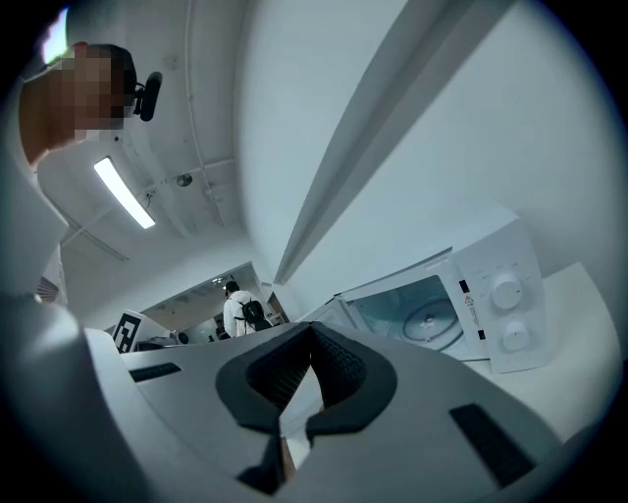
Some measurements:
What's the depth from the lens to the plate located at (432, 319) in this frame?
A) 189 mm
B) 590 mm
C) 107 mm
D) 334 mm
D)
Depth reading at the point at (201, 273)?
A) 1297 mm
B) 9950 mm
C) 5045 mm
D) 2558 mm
D)
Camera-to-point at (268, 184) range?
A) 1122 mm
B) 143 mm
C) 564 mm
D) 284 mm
A)
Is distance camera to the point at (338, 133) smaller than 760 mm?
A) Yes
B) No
A)
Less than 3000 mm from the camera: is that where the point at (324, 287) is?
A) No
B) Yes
B)
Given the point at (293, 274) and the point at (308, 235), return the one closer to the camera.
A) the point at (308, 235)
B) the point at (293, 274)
A)
